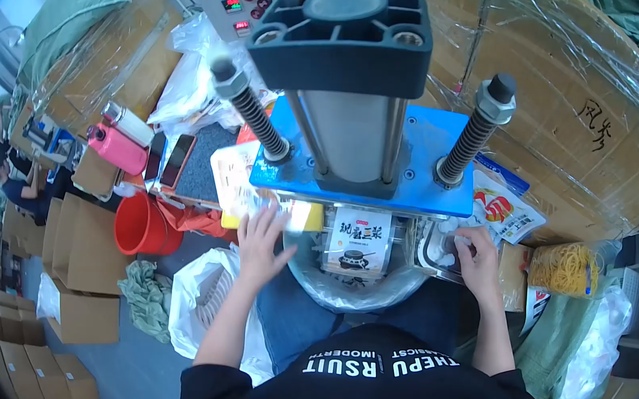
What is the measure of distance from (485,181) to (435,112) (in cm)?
14.9

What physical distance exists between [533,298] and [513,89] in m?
0.437

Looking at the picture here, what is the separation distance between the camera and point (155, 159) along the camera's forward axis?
634mm

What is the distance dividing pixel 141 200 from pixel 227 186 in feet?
2.929

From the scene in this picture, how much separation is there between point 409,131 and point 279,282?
0.441m

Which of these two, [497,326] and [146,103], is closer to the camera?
[497,326]

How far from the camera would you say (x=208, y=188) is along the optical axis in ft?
1.783

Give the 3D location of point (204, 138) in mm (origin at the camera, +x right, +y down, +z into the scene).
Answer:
(-310, -163, 602)

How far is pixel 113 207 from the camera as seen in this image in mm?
1112

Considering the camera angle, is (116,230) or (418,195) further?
(116,230)

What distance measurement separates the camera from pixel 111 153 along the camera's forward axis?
509mm

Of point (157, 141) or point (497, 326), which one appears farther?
point (157, 141)

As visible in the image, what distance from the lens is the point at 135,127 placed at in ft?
1.862

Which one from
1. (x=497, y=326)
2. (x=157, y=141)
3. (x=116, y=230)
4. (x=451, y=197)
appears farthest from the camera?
(x=116, y=230)

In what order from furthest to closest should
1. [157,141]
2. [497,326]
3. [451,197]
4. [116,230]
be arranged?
[116,230]
[157,141]
[497,326]
[451,197]

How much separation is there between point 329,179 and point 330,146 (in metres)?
0.054

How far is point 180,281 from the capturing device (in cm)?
75.9

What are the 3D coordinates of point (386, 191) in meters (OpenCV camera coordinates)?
(0.058, -0.007, 0.208)

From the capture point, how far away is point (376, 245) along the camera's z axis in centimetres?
39.2

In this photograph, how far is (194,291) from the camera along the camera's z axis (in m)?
0.762

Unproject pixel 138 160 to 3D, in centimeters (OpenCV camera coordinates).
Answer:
(-56.2, -11.4, 60.5)

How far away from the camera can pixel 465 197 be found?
0.694ft

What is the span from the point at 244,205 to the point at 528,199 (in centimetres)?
49.8
